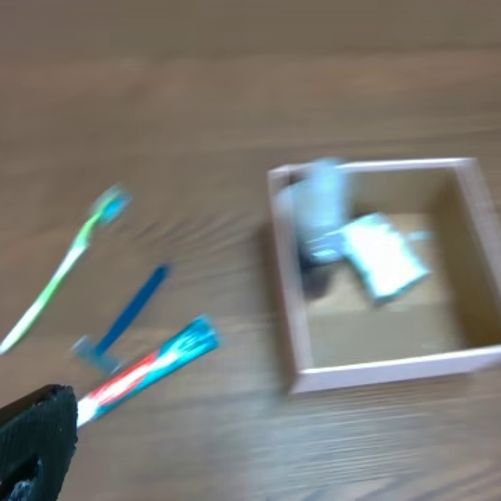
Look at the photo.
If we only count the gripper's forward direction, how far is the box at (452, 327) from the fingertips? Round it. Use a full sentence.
The approach depth from the fingertips to the box is about 31 centimetres.
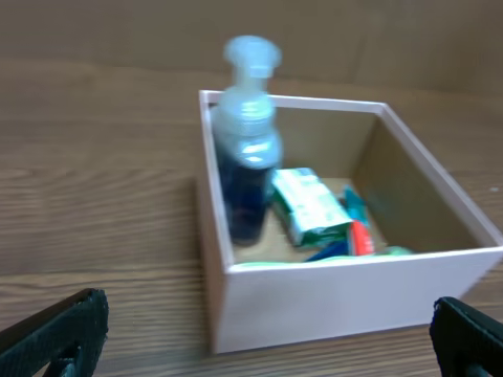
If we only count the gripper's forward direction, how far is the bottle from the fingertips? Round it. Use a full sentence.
The approach depth from the fingertips to the bottle is about 16 centimetres.
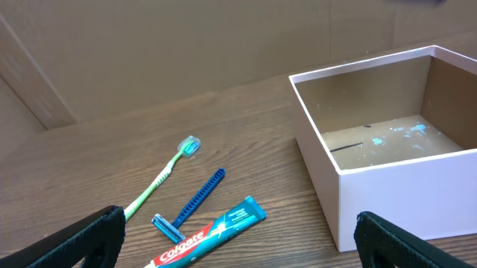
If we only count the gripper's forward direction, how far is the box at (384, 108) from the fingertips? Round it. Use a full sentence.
The approach depth from the fingertips to the box is about 26 centimetres.
